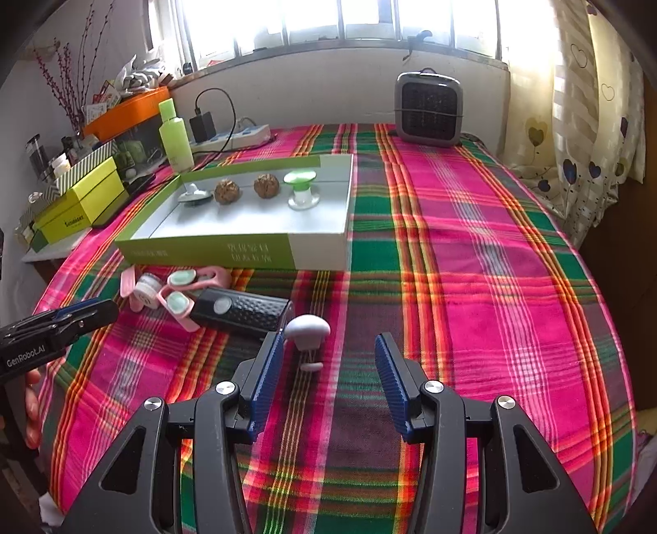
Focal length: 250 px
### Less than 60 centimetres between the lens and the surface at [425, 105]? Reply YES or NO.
YES

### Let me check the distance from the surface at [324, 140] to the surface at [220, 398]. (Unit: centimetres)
~45.1 centimetres

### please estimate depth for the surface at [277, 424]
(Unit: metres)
It's roughly 0.115 metres from the lens.

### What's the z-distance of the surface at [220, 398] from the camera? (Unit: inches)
It's about 2.6 inches away.

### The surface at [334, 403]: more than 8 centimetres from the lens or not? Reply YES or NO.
YES

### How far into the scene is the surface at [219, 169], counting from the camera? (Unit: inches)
Approximately 11.2 inches.

